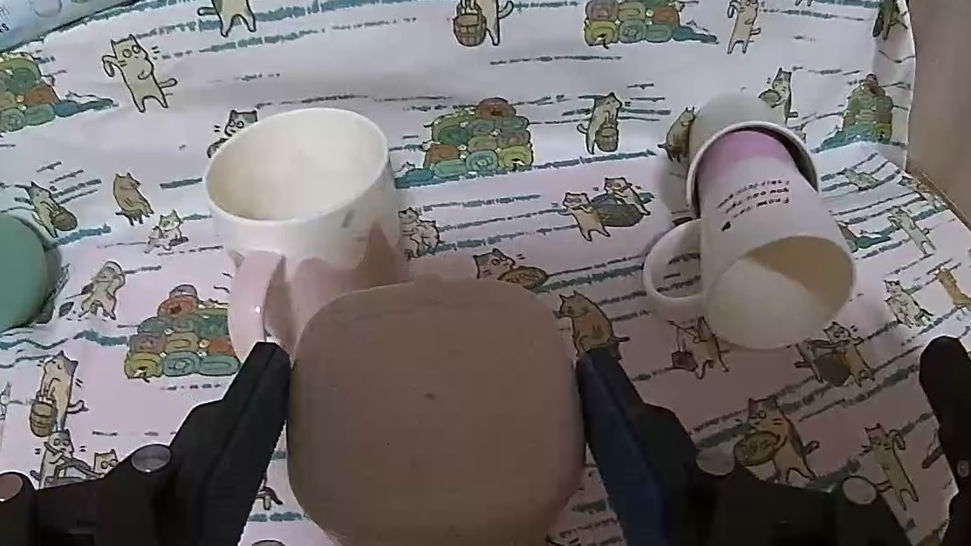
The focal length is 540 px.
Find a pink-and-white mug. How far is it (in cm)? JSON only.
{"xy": [302, 196], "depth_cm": 25.7}
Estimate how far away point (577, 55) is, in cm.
30.9
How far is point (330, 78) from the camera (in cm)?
29.2
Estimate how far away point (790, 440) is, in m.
0.192
